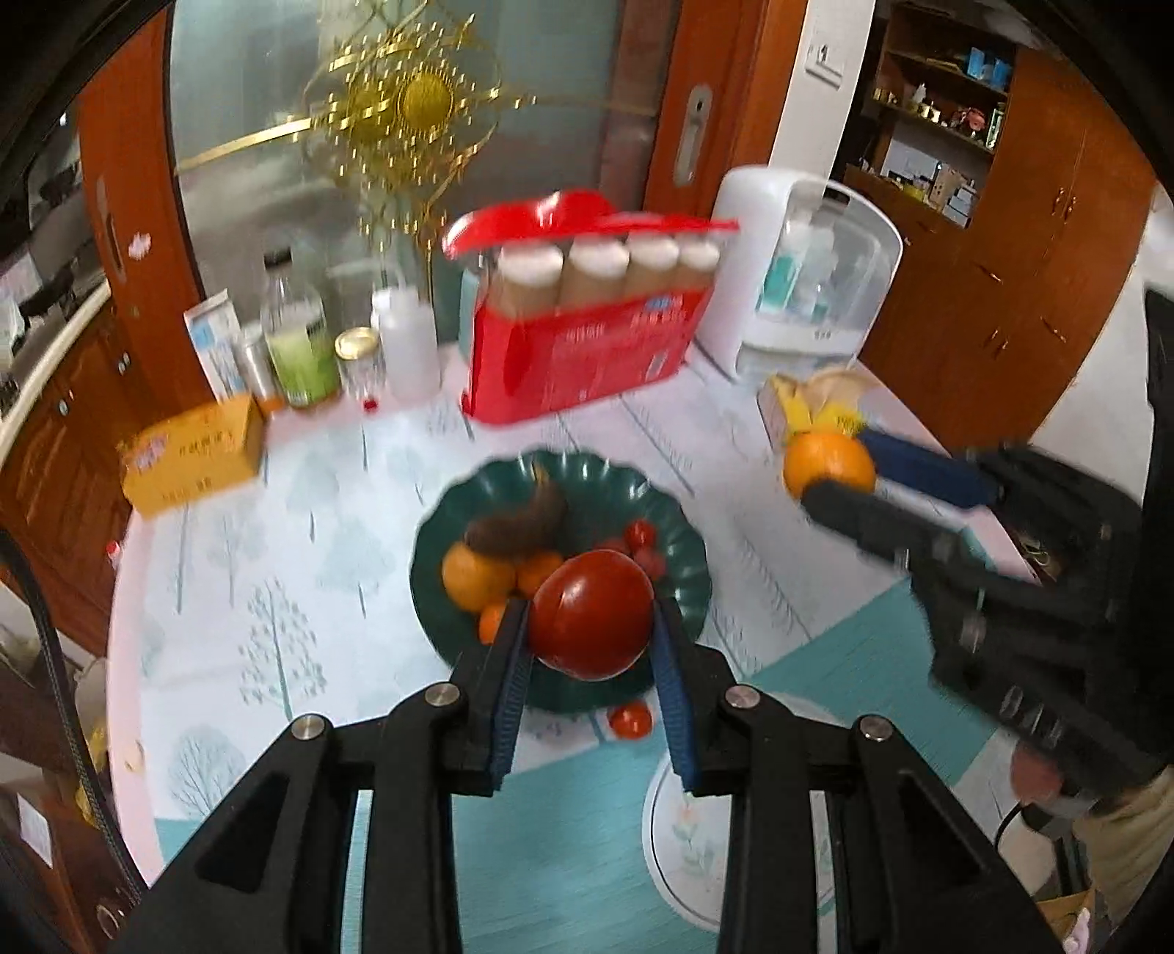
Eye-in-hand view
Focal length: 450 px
Can the hand, opened 2 centimeters, get around the big red tomato?
=> No
between the dark brown fruit and the big red tomato which is further from camera
=> The dark brown fruit
What is the distance between the camera and the white case?
=> 51.8 centimeters
